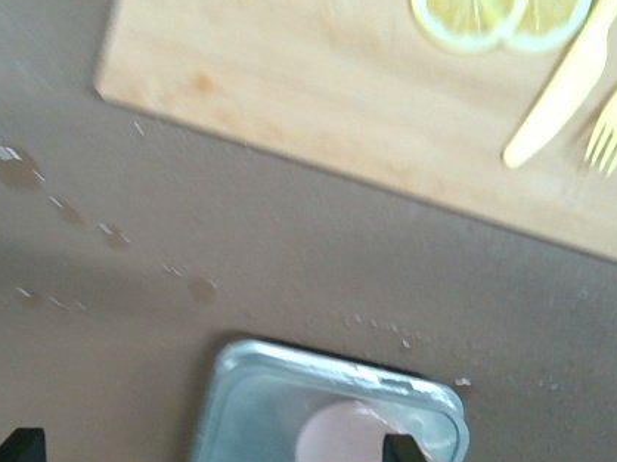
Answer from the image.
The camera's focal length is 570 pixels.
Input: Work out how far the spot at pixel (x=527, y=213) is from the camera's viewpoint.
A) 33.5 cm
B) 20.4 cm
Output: A
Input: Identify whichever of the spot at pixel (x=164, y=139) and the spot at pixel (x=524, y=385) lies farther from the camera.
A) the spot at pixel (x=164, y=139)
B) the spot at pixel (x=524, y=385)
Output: B
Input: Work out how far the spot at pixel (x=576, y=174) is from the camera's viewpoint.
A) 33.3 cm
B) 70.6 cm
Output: A
